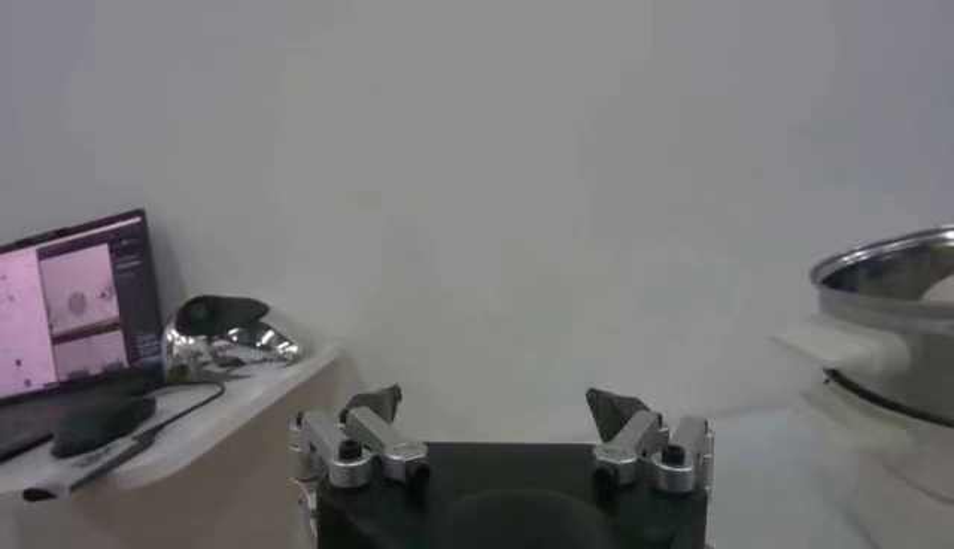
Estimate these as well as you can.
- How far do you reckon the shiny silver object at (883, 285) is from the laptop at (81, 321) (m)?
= 1.008
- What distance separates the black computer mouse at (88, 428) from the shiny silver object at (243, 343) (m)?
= 0.220
